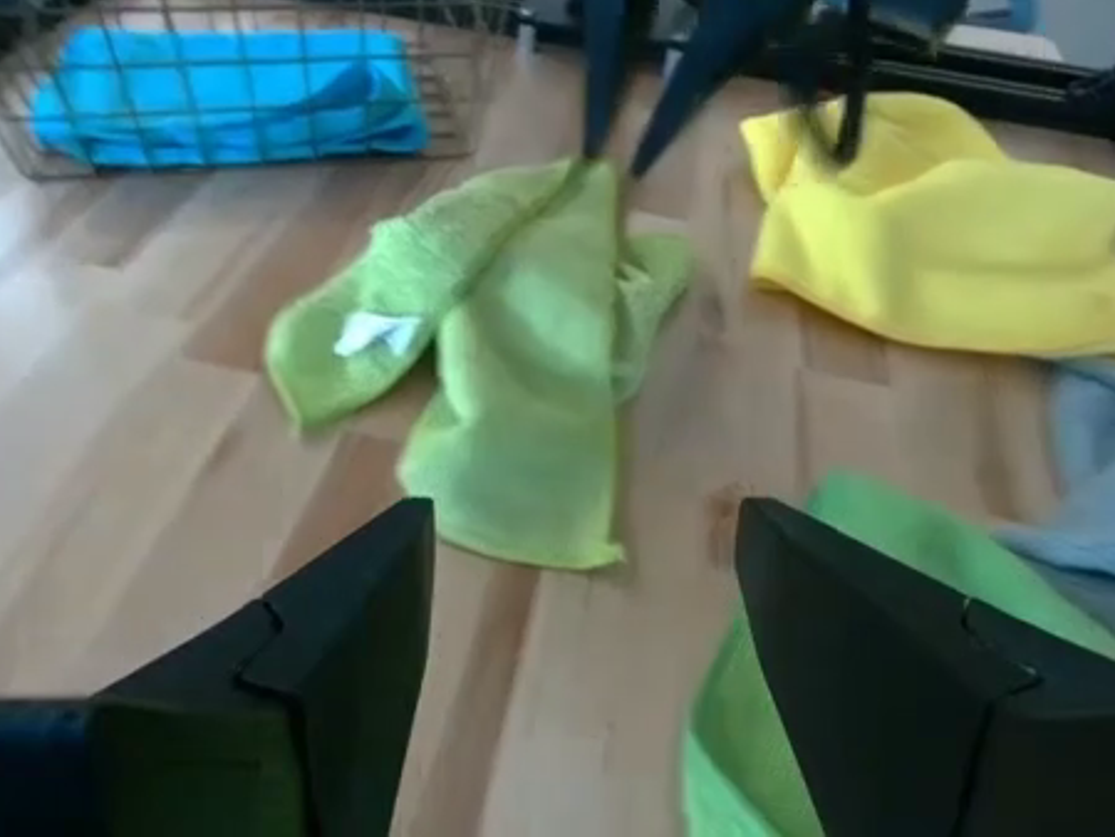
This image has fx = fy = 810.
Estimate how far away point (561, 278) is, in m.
0.325
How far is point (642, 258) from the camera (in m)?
0.386
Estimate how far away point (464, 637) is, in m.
0.260
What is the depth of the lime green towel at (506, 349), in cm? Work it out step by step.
Real size ~ 14.6 cm
Opposite edges: (301, 300), (638, 381)
Size in the image = sqrt((638 - 301)**2 + (381 - 300)**2) = 347 px
Distance from the camera = focal length * real size / size in the image = 810 * 14.6 / 347 = 34.1 cm
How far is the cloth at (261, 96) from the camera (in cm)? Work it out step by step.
Real size ~ 20.5 cm
Opposite edges: (35, 96), (415, 96)
Size in the image = 415 - 35 = 380 px
Distance from the camera = focal length * real size / size in the image = 810 * 20.5 / 380 = 43.7 cm
